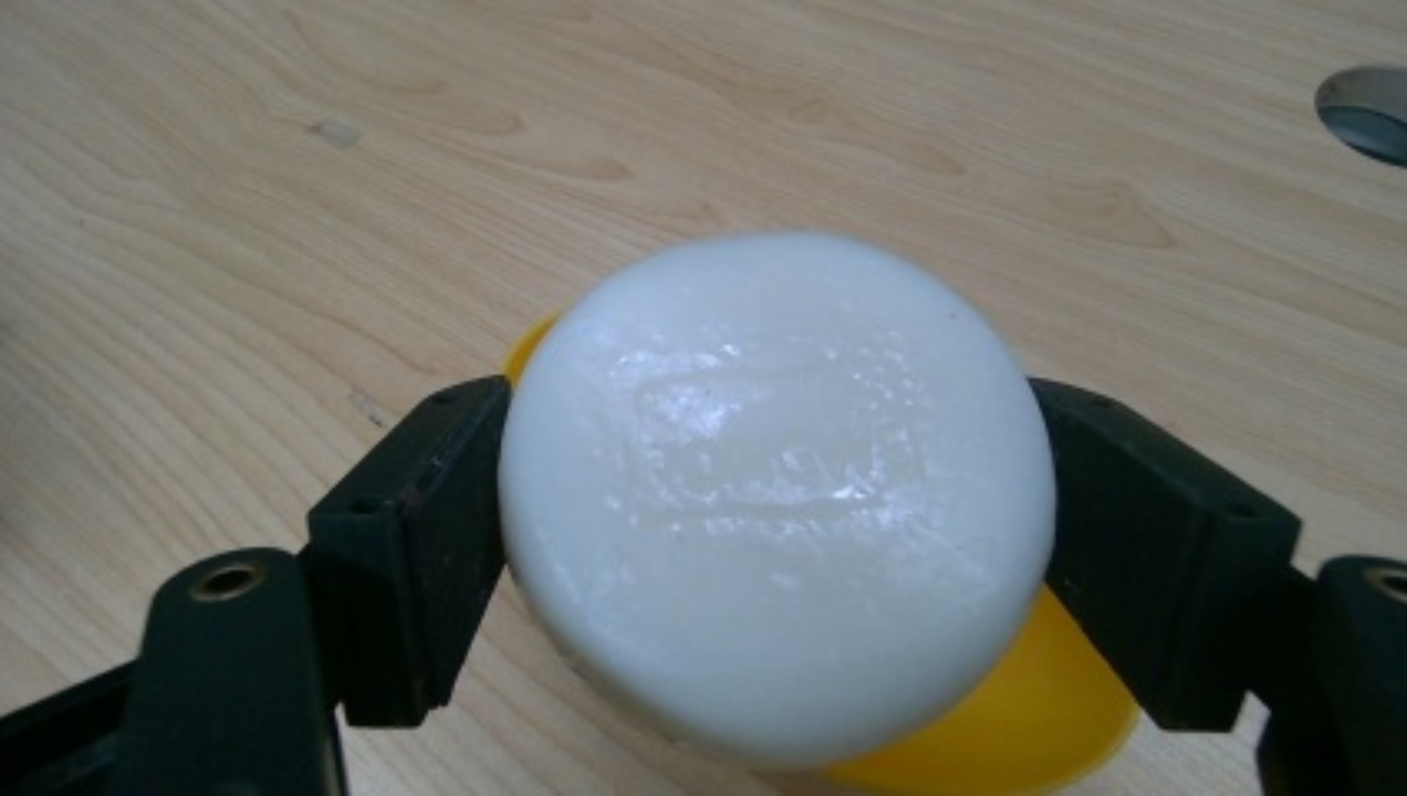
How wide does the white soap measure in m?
0.060
